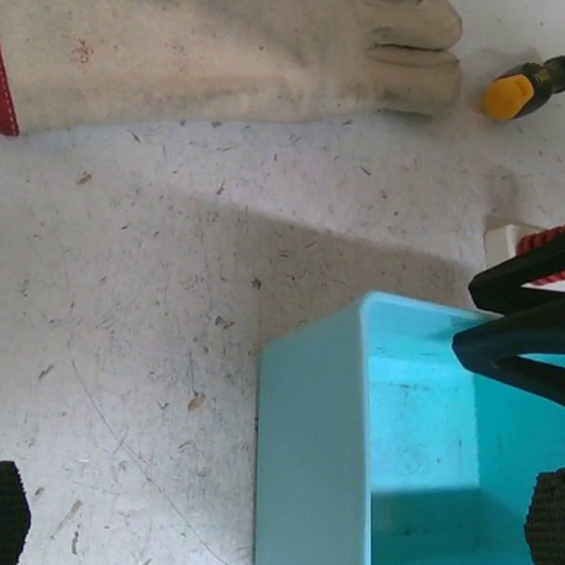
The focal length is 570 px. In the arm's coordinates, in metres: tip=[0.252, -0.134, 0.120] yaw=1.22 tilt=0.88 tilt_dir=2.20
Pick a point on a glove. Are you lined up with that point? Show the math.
Glove: pixel (100, 31)
Spot straight below the gripper: (94, 473)
Gap right in the image ~ -0.016 m
Gap up in the image ~ 0.153 m
Image right, in the arm's axes = (cos(yaw), sin(yaw)) = (cos(1.22), sin(1.22)) = (0.344, 0.939)
Image up, in the arm's axes = (-sin(yaw), cos(yaw)) = (-0.939, 0.344)
Move = gap right * image right + gap up * image up = -0.016 * (0.344, 0.939) + 0.153 * (-0.939, 0.344) = (-0.149, 0.038) m
Goal = tip + move = (0.252, -0.134) + (-0.149, 0.038) = (0.103, -0.096) m
Length of the move = sqrt((-0.149)**2 + 0.038**2) = 0.154 m
Lined up (within 0.02 m)? 0.154 >= 0.02, so no
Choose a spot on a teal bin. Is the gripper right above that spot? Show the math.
Teal bin: pixel (402, 460)
Spot straight below the gripper: (94, 473)
Gap right in the image ~ 0.134 m
Gap up in the image ~ 0.002 m
Image right, in the arm's axes = (cos(yaw), sin(yaw)) = (cos(1.22), sin(1.22)) = (0.344, 0.939)
Image up, in the arm's axes = (-sin(yaw), cos(yaw)) = (-0.939, 0.344)
Move = gap right * image right + gap up * image up = 0.134 * (0.344, 0.939) + 0.002 * (-0.939, 0.344) = (0.044, 0.127) m
Goal = tip + move = (0.252, -0.134) + (0.044, 0.127) = (0.296, -0.007) m
Length of the move = sqrt(0.044**2 + 0.127**2) = 0.134 m
Lined up (within 0.02 m)? 0.134 >= 0.02, so no
